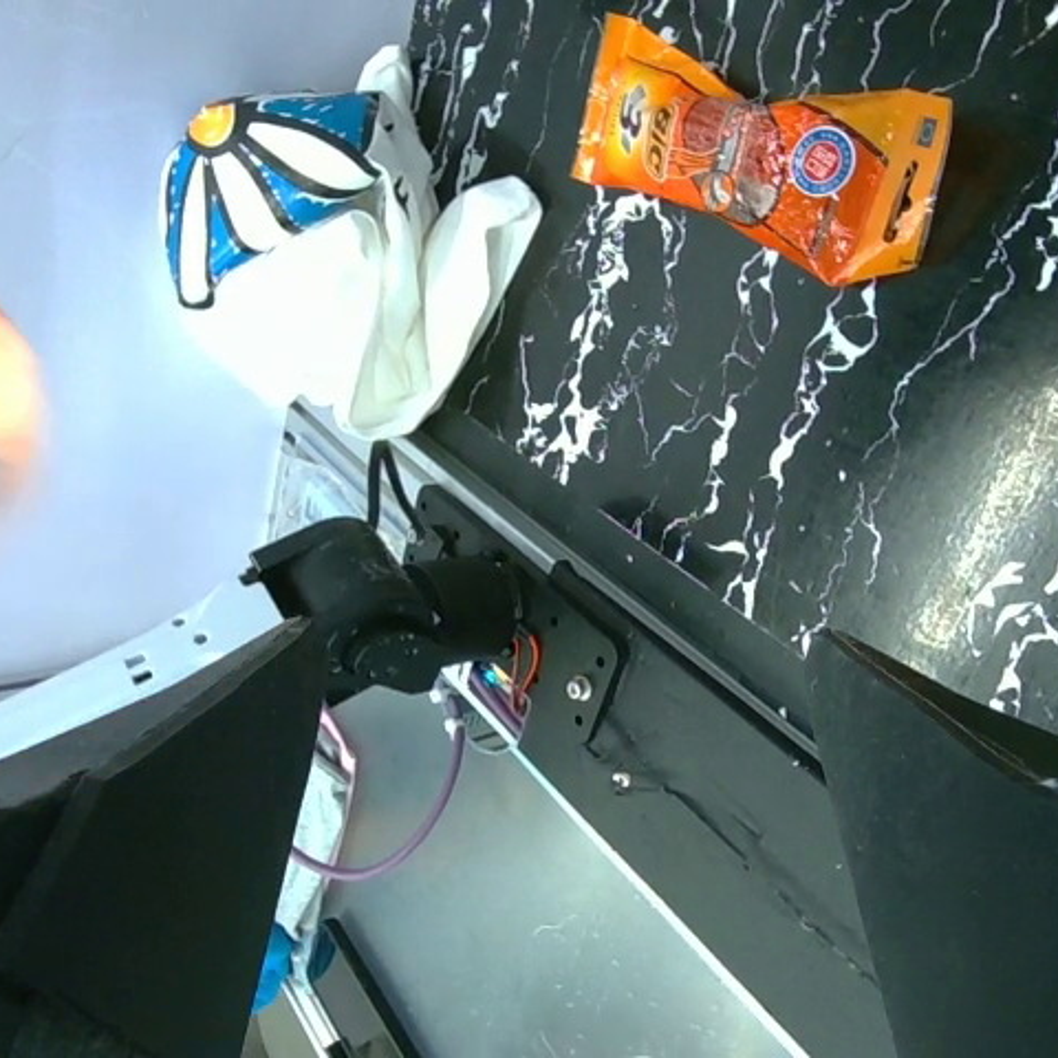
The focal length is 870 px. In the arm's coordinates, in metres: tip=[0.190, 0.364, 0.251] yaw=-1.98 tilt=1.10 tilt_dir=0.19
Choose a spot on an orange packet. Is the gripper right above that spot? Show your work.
Orange packet: at (829, 177)
Where the gripper would land: (1054, 569)
Gap right in the picture ≈ -0.071 m
Gap up in the picture ≈ 0.149 m
Picture right, in the arm's axes = (cos(yaw), sin(yaw)) = (cos(-1.98), sin(-1.98)) = (-0.398, -0.917)
Picture up, in the arm's axes = (-sin(yaw), cos(yaw)) = (0.917, -0.398)
Move = gap right * picture right + gap up * picture up = -0.071 * (-0.398, -0.917) + 0.149 * (0.917, -0.398) = (0.165, 0.006) m
New position = tip + move = (0.190, 0.364) + (0.165, 0.006) = (0.355, 0.370) m
Distance to move = sqrt(0.165^2 + 0.006^2) = 0.165 m
Lined up (within 0.02 m)? 0.165 >= 0.02, so no
